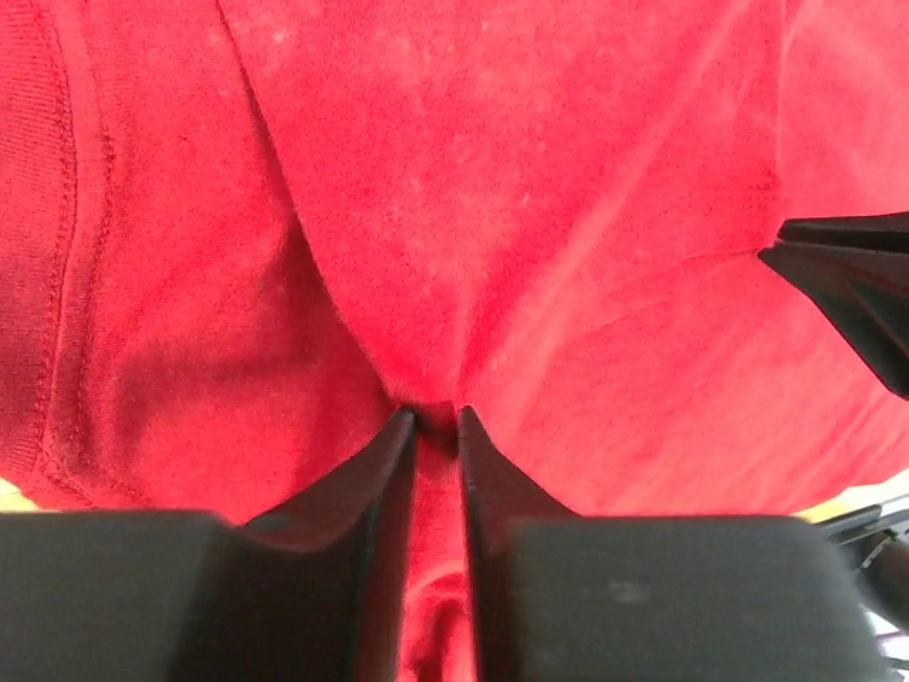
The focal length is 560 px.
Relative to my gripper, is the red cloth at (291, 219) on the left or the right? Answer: left
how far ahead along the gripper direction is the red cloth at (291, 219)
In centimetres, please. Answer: 4.1 centimetres
